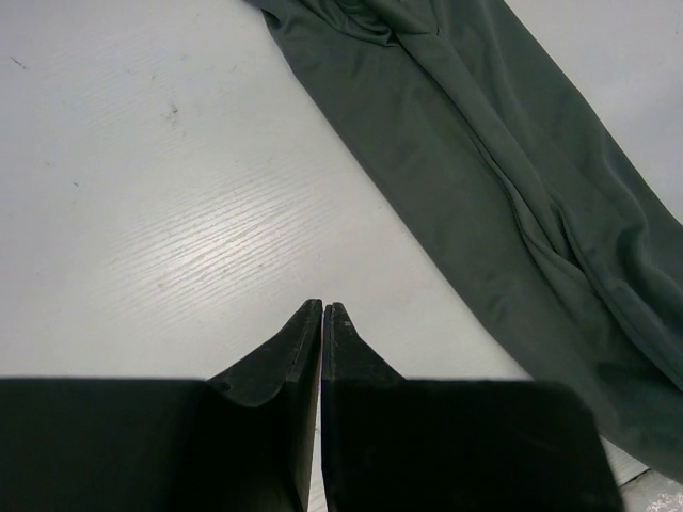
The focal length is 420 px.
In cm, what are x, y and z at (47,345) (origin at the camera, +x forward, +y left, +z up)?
(30.5, 21.4, -6.1)

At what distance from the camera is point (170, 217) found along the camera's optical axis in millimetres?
322

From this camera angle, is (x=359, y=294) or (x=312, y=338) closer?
(x=312, y=338)

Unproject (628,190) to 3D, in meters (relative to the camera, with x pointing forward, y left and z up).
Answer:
(0.334, -0.235, 0.059)

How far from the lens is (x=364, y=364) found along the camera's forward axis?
88 mm

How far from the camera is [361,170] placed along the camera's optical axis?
0.33 metres

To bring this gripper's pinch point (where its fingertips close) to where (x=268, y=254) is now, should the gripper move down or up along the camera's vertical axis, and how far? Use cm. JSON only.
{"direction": "up", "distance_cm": 2.3}

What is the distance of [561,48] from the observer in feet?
1.17

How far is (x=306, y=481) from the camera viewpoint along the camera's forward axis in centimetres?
7.7

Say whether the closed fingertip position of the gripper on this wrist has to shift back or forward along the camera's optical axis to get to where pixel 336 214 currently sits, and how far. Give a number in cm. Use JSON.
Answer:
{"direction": "forward", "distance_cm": 17.7}

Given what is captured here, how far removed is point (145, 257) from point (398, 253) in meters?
0.19

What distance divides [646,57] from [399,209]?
10.19 inches

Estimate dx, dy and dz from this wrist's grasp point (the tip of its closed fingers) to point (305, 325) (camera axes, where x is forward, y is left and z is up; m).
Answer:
(-0.035, 0.003, 0.000)

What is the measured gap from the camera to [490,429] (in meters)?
0.03

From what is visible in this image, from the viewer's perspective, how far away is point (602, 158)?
336 mm

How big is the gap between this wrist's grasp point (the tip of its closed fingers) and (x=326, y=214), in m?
0.18

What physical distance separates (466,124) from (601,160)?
115 mm

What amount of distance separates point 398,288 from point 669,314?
20.4cm

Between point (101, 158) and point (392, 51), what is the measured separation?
25.0 centimetres

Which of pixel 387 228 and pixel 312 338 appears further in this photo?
pixel 387 228

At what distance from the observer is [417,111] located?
33.6 centimetres

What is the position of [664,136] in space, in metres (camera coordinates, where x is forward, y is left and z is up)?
(0.347, -0.275, 0.107)

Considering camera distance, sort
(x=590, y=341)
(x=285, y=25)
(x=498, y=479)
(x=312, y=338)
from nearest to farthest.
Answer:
1. (x=498, y=479)
2. (x=312, y=338)
3. (x=590, y=341)
4. (x=285, y=25)

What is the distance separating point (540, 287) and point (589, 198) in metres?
0.09

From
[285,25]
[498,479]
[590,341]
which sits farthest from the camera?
[285,25]

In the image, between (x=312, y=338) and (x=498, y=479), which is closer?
(x=498, y=479)

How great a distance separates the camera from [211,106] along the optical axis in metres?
0.34
